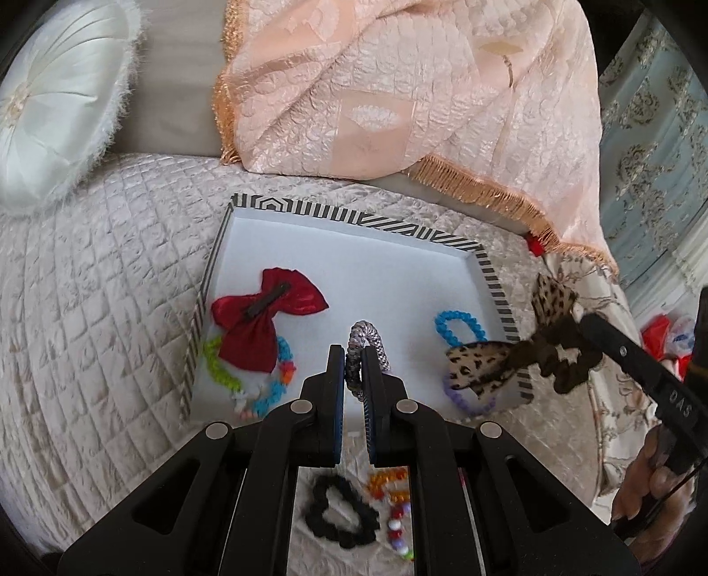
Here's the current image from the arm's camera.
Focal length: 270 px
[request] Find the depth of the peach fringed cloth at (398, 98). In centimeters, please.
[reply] Estimated at 29.8 centimeters.
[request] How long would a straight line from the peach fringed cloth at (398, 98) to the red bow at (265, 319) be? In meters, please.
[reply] They're about 0.324 meters apart.
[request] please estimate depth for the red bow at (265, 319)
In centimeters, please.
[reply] That's 21.6 centimeters.
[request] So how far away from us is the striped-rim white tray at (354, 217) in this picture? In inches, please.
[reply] 12.0 inches.
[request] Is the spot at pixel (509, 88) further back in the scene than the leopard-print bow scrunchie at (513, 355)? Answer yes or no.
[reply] yes
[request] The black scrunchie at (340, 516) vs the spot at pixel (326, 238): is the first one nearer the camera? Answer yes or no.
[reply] yes
